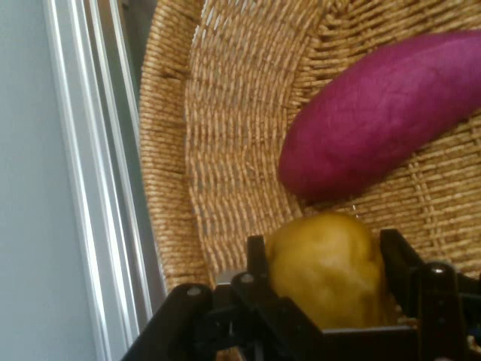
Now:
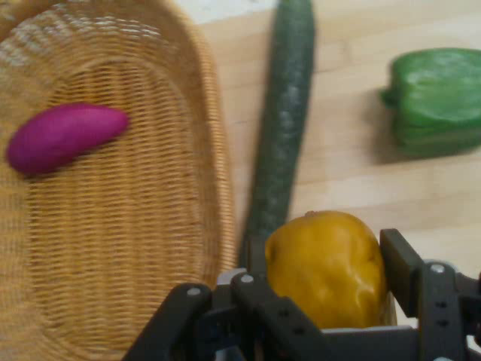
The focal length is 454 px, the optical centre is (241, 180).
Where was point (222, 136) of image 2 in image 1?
out of view
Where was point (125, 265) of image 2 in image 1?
out of view
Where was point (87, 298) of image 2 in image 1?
out of view
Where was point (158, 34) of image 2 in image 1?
out of view
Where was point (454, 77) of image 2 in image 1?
out of view
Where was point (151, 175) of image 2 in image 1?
out of view
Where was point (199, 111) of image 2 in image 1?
out of view
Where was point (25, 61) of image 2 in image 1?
out of view
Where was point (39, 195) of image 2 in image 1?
hidden
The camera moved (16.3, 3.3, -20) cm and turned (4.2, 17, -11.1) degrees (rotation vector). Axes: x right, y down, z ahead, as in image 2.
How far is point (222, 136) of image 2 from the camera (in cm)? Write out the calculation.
Match in image 1: out of view, so can't triangulate
Depth by eye ~ 32.4 cm
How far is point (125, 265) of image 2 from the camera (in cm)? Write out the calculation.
Match in image 1: out of view, so can't triangulate
Depth by eye ~ 39.8 cm
